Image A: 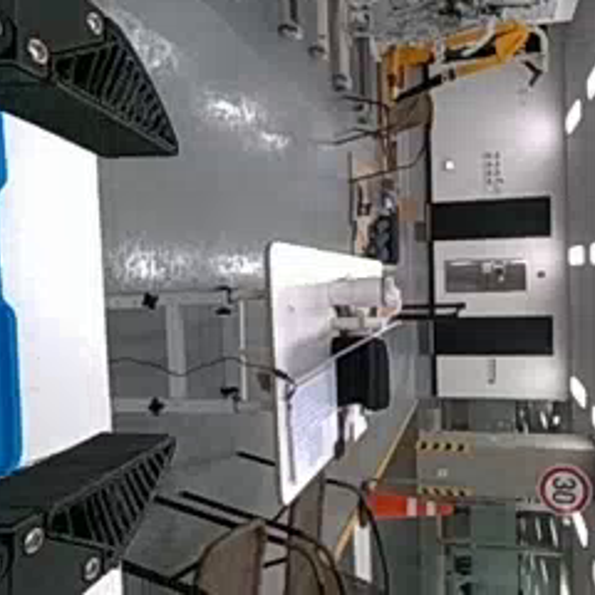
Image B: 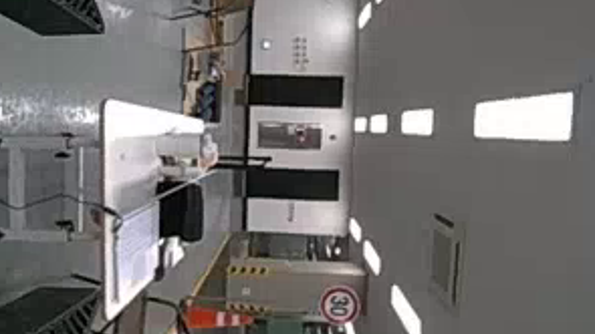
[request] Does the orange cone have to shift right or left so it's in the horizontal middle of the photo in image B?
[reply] right
